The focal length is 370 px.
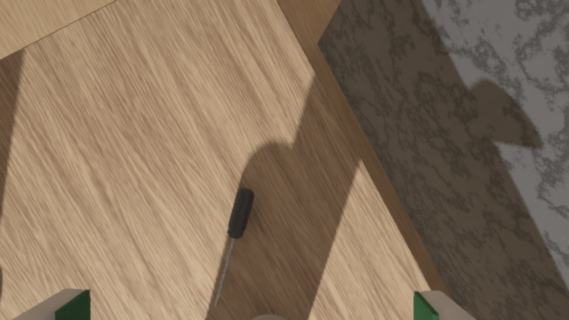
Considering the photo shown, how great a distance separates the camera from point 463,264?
97.4cm

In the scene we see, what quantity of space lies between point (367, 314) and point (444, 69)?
16.38 inches

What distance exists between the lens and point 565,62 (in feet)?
1.281

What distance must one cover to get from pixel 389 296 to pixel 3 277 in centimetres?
38.9

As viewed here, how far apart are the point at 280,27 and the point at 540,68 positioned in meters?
0.307

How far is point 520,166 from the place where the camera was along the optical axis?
54.9cm

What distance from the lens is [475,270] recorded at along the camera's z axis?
92.2 cm

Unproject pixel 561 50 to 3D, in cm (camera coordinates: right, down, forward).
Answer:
(29.3, -11.6, 38.8)

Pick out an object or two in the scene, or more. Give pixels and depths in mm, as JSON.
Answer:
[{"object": "screwdriver", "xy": [236, 225], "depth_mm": 357}]

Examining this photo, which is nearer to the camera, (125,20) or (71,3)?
(125,20)

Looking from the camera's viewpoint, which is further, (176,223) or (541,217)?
(541,217)

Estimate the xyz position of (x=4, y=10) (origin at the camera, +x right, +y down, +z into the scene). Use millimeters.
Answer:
(-842, -451, 1103)

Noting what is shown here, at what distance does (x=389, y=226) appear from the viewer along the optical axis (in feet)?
1.264

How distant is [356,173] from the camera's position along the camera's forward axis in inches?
15.01

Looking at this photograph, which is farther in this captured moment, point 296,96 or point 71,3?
point 71,3

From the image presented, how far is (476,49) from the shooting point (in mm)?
506

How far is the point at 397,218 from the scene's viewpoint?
1.211 metres

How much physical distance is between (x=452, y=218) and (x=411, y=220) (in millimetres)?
338
